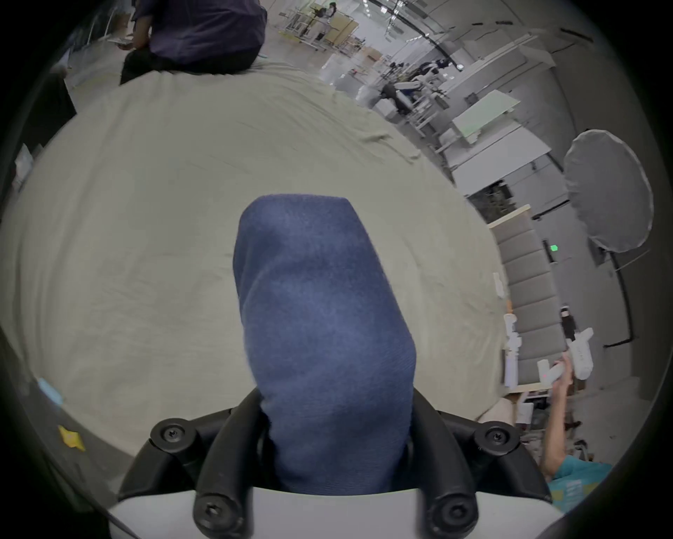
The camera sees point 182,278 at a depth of 19 centimeters.
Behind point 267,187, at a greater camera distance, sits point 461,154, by 263 centimeters.
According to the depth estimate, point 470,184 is 251 centimeters from the camera.
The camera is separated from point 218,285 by 21 centimeters.
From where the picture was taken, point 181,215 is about 21 centimeters away.
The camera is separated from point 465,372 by 44 centimeters.
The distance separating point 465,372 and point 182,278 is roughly 67 centimeters.
